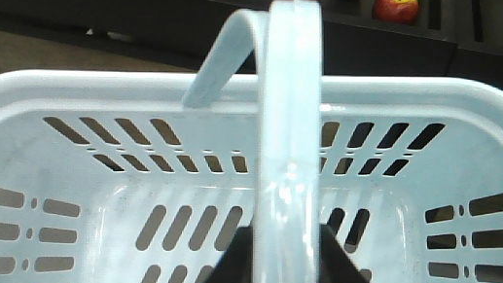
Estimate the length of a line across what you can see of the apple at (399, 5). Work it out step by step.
Actual span ≈ 7.2 cm
Edge pixels: (376, 0), (418, 9)
Span in pixels = sqrt((418 - 376)^2 + (9 - 0)^2) = 43 px
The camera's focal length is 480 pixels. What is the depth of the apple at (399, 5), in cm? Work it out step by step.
Depth = focal length * actual span / span in pixels = 480 * 7.2 / 43 = 80.4 cm
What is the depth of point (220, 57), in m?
0.158
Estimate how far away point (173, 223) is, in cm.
33.4
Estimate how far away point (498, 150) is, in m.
0.219
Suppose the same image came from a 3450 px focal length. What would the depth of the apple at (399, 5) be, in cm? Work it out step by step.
Depth = focal length * actual span / span in pixels = 3450 * 7.2 / 43 = 577.7 cm
